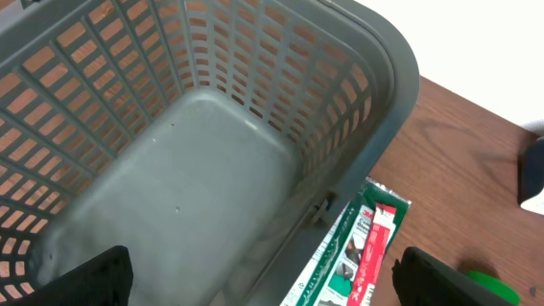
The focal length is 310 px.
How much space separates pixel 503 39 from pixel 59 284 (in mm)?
602

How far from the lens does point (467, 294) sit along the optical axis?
2.60 inches

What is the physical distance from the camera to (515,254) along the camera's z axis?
19.23 inches

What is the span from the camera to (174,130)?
0.48 meters

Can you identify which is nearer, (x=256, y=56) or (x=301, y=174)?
(x=256, y=56)

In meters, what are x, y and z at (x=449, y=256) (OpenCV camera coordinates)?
(0.269, 0.158, 0.478)

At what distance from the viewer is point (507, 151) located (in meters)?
0.55

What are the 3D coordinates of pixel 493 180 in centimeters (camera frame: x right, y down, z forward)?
(37.2, 4.7, 53.1)

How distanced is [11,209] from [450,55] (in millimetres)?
668

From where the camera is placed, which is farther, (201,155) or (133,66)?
(201,155)

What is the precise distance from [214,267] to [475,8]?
52.5cm

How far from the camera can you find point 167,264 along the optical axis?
1.361 ft

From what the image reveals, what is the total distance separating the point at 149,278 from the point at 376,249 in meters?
0.32

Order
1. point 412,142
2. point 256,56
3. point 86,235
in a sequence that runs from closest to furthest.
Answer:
point 256,56, point 86,235, point 412,142

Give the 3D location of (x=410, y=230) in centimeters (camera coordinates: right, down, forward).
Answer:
(21.4, 12.1, 48.8)

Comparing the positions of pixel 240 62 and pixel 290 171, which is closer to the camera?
pixel 240 62

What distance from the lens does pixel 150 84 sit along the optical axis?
1.388 ft

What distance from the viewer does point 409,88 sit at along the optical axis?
0.25m

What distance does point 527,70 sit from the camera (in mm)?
493

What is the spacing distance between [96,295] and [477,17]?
576 mm

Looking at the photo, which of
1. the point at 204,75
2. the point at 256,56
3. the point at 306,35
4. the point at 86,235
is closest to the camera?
the point at 306,35

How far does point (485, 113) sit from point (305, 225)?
21.13 inches

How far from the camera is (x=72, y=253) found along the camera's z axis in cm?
40.6
